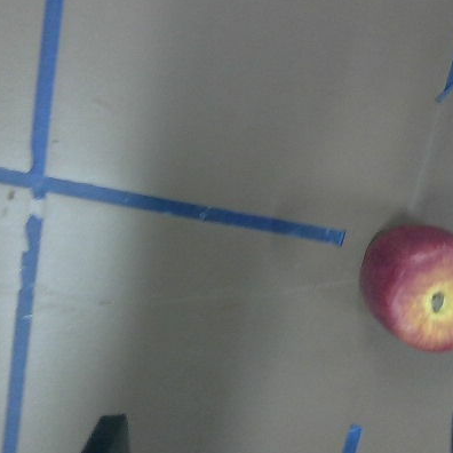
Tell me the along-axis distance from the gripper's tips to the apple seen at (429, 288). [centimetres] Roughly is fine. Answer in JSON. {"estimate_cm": 14}
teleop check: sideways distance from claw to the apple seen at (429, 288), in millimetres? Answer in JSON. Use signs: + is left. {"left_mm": -90}
